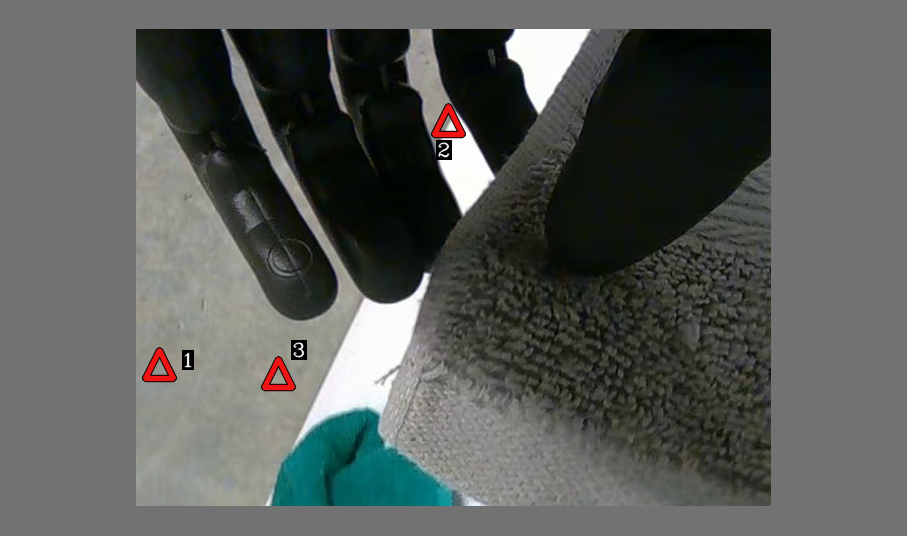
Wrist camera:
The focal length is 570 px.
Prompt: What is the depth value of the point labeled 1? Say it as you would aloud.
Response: fifty-six centimetres

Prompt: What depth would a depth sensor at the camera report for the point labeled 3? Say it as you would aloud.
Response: sixty-one centimetres

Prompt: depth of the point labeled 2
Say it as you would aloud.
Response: sixty-nine centimetres

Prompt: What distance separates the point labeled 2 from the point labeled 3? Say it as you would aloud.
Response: thirty-five centimetres

